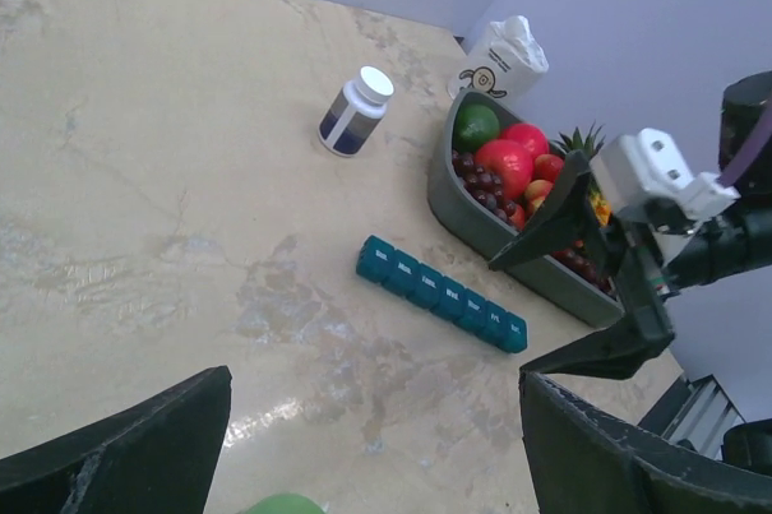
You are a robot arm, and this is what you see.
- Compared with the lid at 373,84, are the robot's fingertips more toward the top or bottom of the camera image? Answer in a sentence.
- The robot's fingertips are closer to the bottom edge than the lid at 373,84.
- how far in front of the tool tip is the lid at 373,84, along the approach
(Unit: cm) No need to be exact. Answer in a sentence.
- The approach depth from the fingertips to the lid at 373,84 is about 40 centimetres.
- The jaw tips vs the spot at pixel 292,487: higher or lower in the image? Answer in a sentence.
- The jaw tips are higher in the image.
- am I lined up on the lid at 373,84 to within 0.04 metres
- No.
